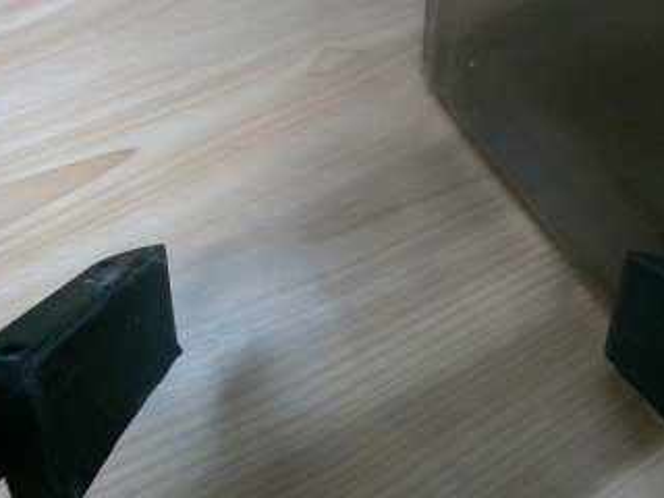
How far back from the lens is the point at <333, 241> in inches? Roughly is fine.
5 inches
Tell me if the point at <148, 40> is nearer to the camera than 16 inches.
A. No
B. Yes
B. Yes
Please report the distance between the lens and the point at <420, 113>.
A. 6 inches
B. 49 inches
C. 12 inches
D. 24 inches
A. 6 inches
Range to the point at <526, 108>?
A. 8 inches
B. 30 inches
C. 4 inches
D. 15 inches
C. 4 inches
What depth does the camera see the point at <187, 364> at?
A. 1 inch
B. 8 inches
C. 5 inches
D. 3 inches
C. 5 inches
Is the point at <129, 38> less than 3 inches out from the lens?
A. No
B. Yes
A. No
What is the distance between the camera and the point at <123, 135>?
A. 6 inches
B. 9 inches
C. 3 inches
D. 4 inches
A. 6 inches
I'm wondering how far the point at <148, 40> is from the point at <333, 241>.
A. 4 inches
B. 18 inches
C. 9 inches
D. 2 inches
A. 4 inches
